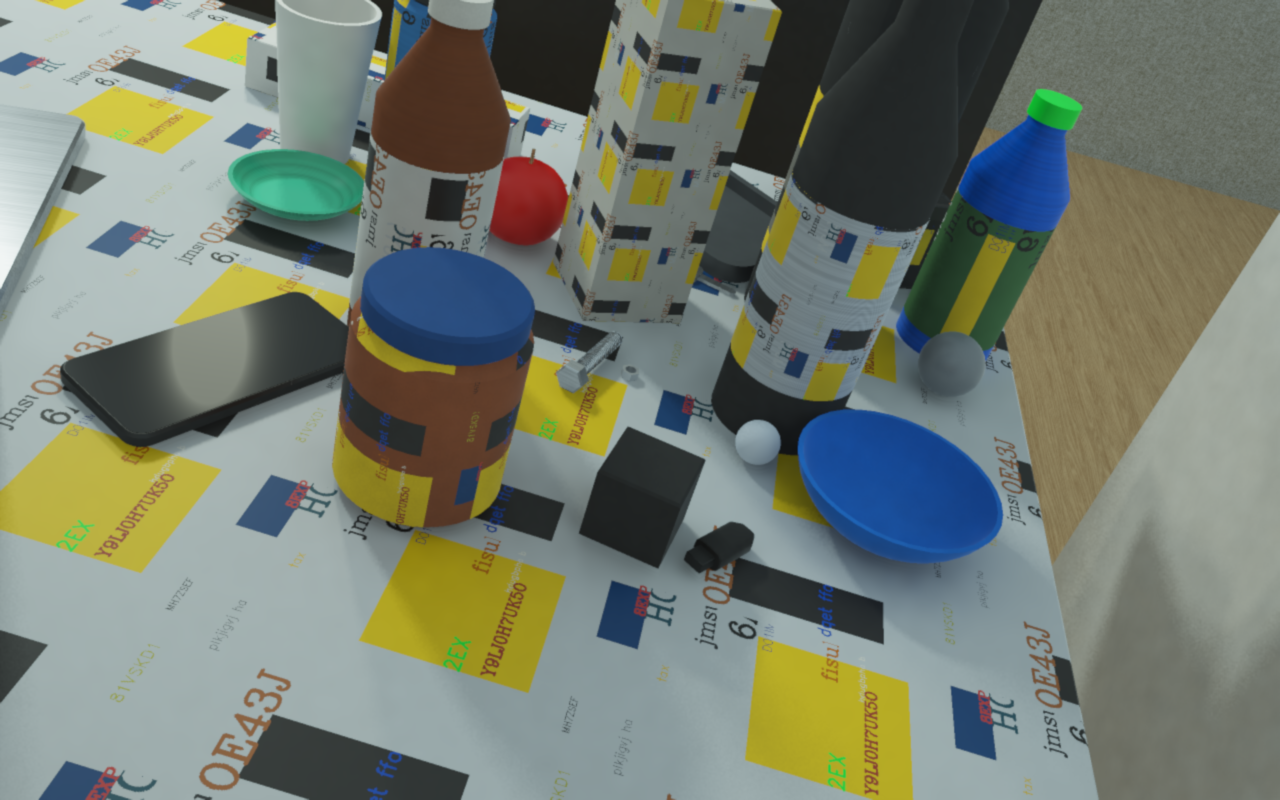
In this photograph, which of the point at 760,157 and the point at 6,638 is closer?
the point at 6,638

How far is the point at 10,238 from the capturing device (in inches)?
24.22

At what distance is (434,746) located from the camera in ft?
1.457

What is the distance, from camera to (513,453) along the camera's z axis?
23.52 inches

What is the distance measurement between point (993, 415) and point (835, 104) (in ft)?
0.918

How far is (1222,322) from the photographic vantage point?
978mm

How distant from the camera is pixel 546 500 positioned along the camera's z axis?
57.5 cm

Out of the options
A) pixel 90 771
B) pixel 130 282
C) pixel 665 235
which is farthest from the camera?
pixel 665 235

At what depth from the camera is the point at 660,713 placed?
48.5cm

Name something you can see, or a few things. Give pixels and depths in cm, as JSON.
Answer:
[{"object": "bolt", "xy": [581, 368], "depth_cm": 64.7}, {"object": "ball", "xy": [758, 442], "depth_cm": 62.6}]

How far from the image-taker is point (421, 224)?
586 millimetres

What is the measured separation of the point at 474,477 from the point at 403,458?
36 millimetres

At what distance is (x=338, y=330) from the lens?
0.630 meters

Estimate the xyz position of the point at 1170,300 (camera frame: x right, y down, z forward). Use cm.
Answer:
(123.2, -23.1, 266.1)

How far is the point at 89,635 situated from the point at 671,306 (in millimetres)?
401

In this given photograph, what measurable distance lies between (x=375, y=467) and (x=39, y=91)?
458mm

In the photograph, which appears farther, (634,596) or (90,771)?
(634,596)

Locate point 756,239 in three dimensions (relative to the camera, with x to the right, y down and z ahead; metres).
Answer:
(0.088, -0.121, 0.866)
